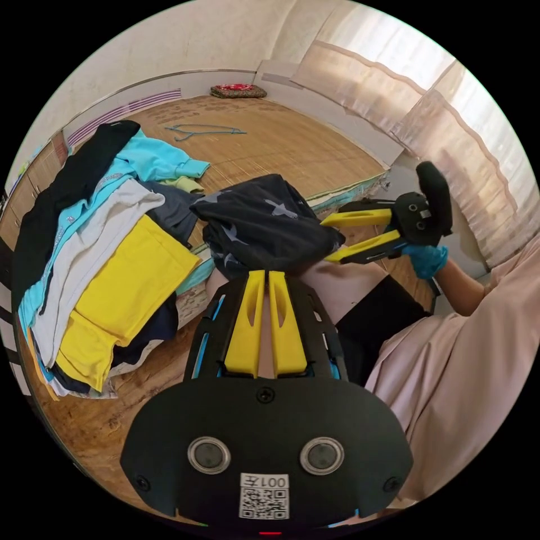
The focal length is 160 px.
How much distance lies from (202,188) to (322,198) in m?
0.35

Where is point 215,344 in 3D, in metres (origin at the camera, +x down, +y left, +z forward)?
(0.033, 0.027, 0.068)

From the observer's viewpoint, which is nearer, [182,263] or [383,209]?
[383,209]

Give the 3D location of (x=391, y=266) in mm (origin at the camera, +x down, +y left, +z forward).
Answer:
(-71, -1077, 1195)

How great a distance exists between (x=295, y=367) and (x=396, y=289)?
1.040 ft

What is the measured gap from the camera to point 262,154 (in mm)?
484

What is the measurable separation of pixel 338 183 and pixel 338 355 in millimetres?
640

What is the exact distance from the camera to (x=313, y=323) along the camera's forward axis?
0.08 meters

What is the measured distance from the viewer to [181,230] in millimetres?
285

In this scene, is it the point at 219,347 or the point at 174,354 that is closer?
the point at 219,347

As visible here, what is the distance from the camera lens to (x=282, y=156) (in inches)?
20.06

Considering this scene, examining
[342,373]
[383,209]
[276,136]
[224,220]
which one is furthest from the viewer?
[276,136]

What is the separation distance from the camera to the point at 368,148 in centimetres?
92.7

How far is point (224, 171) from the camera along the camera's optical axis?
0.39 metres

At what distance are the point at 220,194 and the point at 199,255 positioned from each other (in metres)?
0.12

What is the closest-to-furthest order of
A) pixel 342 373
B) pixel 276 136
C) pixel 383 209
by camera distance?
pixel 342 373, pixel 383 209, pixel 276 136

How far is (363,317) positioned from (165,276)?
1.180 feet

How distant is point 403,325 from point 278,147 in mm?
741

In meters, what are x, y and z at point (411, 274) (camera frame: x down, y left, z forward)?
(0.001, -1.437, 1.258)

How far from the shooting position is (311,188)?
0.46m

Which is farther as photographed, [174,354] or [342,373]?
[174,354]

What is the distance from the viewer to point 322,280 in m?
0.30

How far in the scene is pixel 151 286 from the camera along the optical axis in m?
0.22
